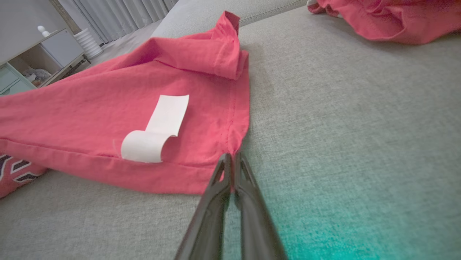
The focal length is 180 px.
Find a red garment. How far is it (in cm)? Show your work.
Location: (67, 120)
Edge pixels: (40, 164), (249, 89)
Apparent size = √((249 − 40)² + (164 − 89)²) = 222 px
True size ≈ 18.1 cm
Distance = focal length × true size ÷ apparent size = 180 × 18.1 ÷ 222 = 14.7 cm
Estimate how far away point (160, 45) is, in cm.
16.3
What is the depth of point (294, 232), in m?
0.09
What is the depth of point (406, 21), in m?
0.12
